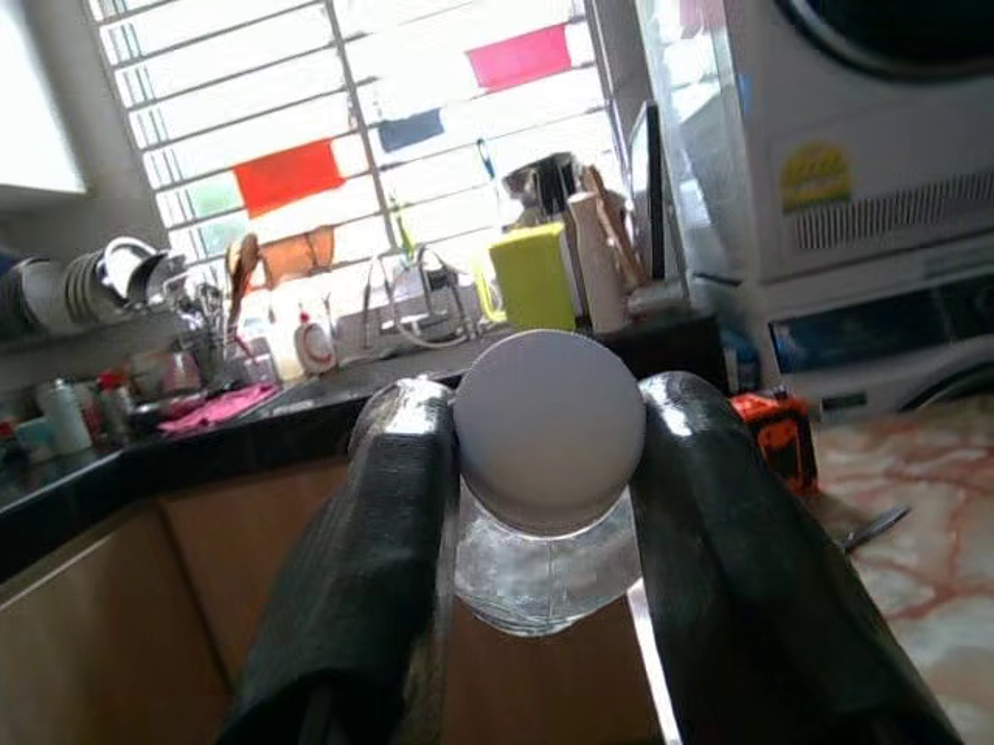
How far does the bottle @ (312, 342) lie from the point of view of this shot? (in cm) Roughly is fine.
156 centimeters.
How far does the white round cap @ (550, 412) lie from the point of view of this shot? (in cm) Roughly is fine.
9 centimeters.
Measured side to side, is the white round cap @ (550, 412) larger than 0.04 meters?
No.
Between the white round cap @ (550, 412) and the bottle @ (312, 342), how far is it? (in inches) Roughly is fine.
61 inches.
